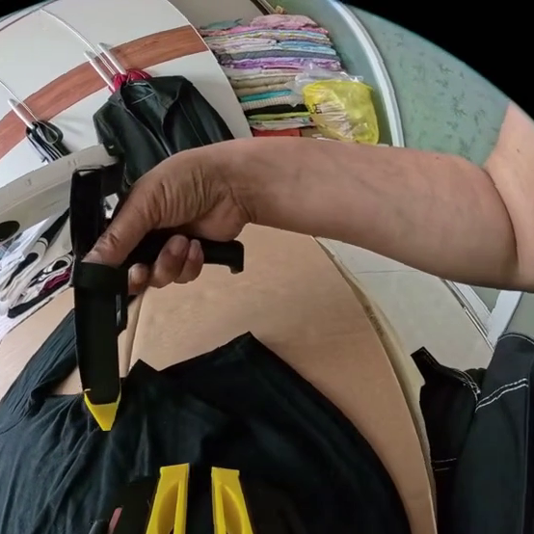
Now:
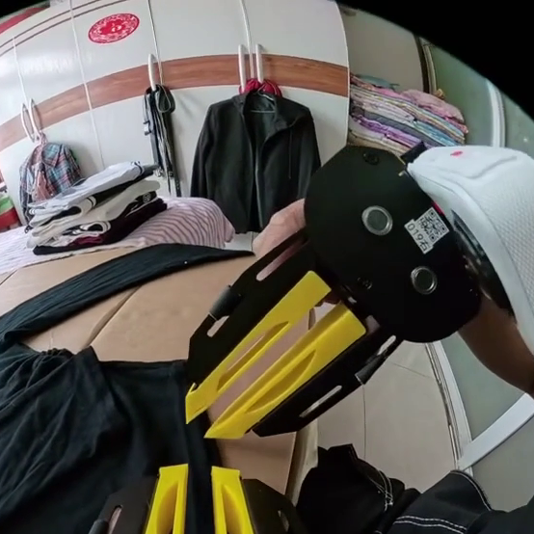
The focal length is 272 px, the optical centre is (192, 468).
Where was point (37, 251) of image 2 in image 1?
[11, 314]
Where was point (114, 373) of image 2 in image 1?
[180, 376]
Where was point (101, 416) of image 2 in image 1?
[195, 421]
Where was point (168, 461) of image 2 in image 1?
[292, 436]
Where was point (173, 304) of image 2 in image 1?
[191, 291]
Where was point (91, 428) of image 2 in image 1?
[190, 438]
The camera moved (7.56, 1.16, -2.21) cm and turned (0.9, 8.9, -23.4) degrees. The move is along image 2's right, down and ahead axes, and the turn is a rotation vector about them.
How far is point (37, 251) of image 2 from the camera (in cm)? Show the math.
In image 1: (11, 314)
Lens distortion: too large to triangulate
Depth ≈ 68.2 cm
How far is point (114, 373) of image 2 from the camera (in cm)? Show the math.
In image 1: (180, 376)
Lens distortion: too large to triangulate
Depth ≈ 29.8 cm
